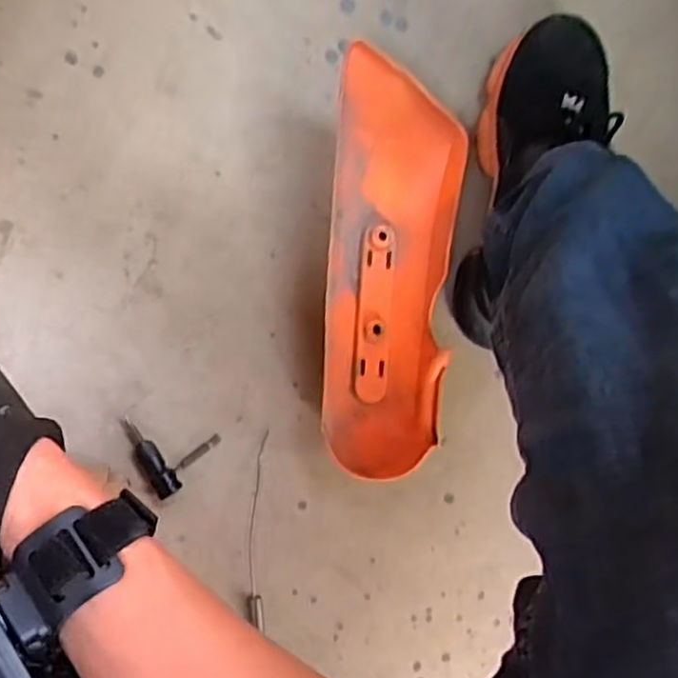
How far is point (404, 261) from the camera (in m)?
0.53
